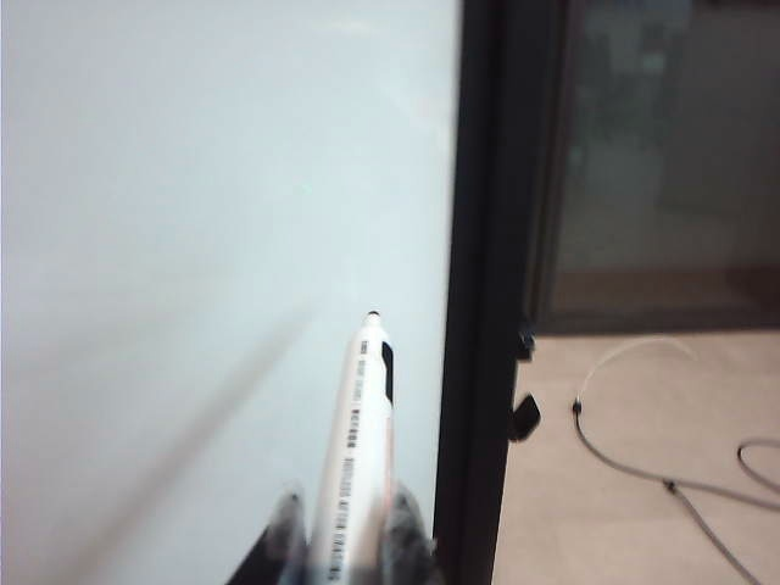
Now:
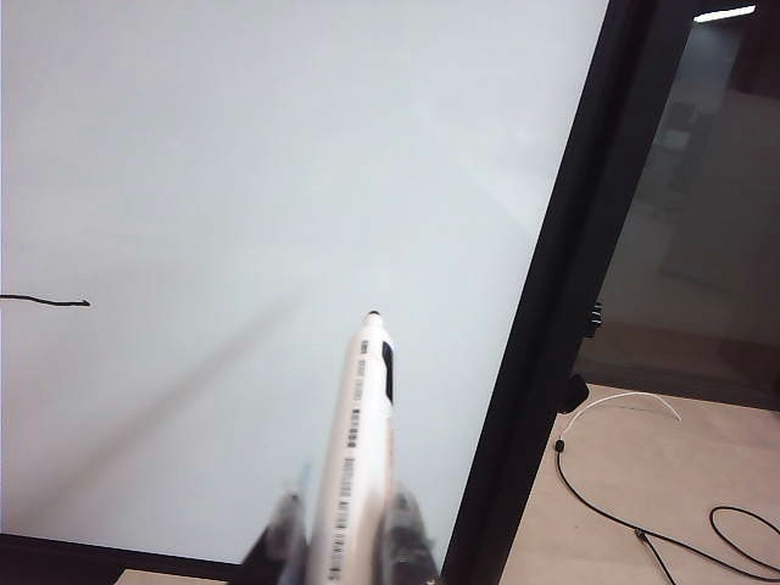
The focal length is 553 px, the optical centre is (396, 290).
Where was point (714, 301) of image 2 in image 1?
[712, 234]
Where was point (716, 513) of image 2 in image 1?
[743, 451]
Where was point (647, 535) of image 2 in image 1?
[677, 485]
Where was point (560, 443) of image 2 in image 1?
[576, 405]
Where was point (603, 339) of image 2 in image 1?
[606, 291]
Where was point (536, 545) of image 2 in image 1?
[565, 515]
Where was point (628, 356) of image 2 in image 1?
[633, 304]
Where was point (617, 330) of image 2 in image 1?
[618, 281]
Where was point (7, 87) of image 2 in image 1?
out of view
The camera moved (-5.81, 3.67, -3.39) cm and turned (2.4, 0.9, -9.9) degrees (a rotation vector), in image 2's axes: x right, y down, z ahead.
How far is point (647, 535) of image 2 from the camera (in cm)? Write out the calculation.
Match in image 1: (677, 485)
Lens distortion: small
With the camera's turn undone = (677, 485) rotated by (-2.4, -0.9, 9.9) degrees = (631, 555)
Parallax in y = 555 - 535 = 20 px
Pixels from centre = 555 - 290 = 265 px
Depth = (focal length * move down - pixels from centre * move ahead) / parallax = (553 * 3.67 - 265 * (-3.39)) / 20 = (2029.51 - (-898.35)) / 20 = 2927.86 / 20 = 146.4 cm
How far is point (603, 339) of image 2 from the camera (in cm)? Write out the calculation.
Match in image 1: (606, 291)
Lens distortion: small
With the camera's turn undone = (606, 291) rotated by (-2.4, -0.9, 9.9) degrees = (591, 349)
Parallax in x = 591 - 603 = -12 px
Pixels from centre = 591 - 396 = 195 px
Depth = (focal length * move right - pixels from centre * move ahead) / parallax = (553 * (-5.81) - 195 * (-3.39)) / (-12) = (-3212.93 - (-661.05)) / (-12) = -2551.88 / (-12) = 212.7 cm
